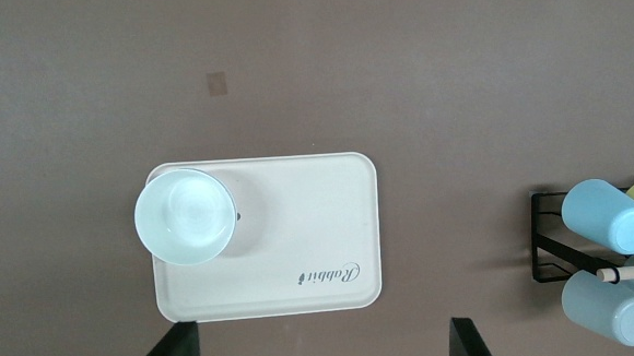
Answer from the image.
The distance between the lens and the blue cup at column 598, row 211 is 49.1 cm.
The along-axis distance from the fingertips to the tray at column 302, row 254 works out to 42.0 cm.
Measured sideways from the fingers, the position of the tray at column 302, row 254 is 6.2 cm to the left.
